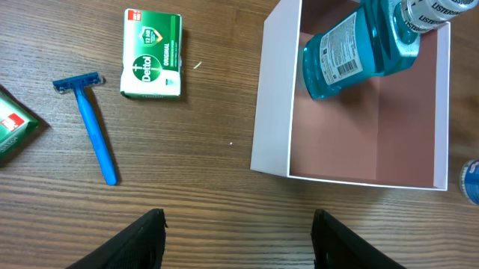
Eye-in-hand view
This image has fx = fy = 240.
Were the teal bottle at pixel (367, 48) moved across to the gripper's other side, would it appear right of the gripper in the image?

no

Facing the camera, which way do I nudge the teal bottle at pixel (367, 48) so it gets nearer the blue razor at pixel (75, 83), my left or right?

right

